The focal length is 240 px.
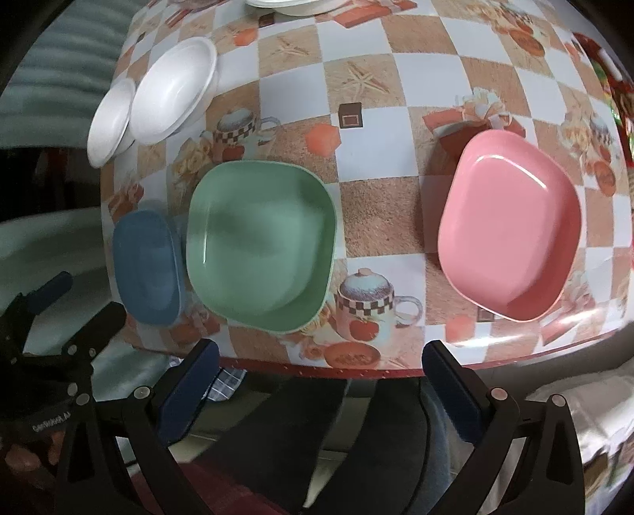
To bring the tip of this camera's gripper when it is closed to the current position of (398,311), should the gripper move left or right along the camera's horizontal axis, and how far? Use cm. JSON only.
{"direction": "right", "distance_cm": 6.5}

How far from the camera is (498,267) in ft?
0.519

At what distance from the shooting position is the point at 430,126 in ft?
0.510

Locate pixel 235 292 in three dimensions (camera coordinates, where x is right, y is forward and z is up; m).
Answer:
(-0.083, 0.234, -0.024)

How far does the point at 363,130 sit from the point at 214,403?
89.5 cm

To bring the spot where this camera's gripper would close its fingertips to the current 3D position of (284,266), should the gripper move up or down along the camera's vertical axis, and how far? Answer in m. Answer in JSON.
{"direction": "up", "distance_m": 0.038}

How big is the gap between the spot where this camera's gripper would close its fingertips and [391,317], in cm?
8.9

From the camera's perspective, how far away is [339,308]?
20.6 cm

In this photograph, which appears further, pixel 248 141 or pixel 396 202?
pixel 248 141

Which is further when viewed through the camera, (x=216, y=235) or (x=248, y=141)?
(x=216, y=235)

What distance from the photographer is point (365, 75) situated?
6.21 inches

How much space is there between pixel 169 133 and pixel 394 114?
204 millimetres

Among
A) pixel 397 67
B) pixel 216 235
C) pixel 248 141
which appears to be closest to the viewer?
pixel 397 67

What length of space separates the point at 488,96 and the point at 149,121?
34.9 centimetres

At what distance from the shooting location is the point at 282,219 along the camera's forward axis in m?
0.205

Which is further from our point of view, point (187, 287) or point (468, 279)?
point (187, 287)

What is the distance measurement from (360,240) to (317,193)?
0.050 metres

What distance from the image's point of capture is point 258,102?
188 millimetres

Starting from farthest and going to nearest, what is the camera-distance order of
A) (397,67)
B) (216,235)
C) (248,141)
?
(216,235) → (248,141) → (397,67)

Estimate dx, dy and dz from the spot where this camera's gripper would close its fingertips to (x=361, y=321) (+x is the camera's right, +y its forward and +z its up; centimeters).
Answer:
(3.6, 7.4, -0.8)

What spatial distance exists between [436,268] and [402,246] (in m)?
0.034

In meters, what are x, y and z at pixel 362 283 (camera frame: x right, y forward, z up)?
(0.036, 0.197, -0.012)

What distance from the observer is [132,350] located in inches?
22.83

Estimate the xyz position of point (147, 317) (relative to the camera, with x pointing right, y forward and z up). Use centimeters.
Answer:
(-22.8, 25.9, -6.5)

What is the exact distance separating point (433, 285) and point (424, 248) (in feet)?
0.102

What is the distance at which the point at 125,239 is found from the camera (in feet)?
0.833

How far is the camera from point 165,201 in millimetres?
239
